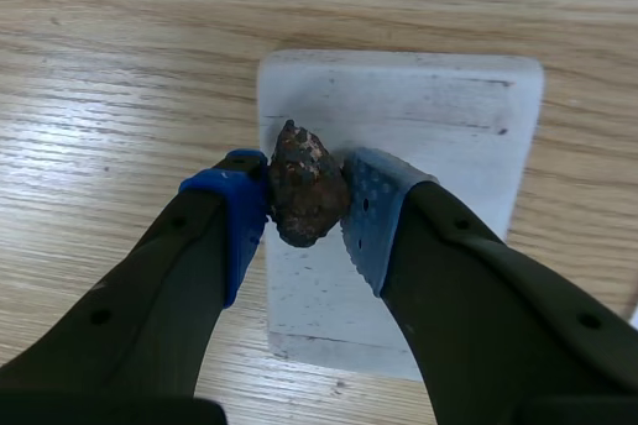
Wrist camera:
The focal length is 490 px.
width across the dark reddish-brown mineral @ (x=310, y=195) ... 2.0 cm
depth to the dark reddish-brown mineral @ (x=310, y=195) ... 12.4 cm
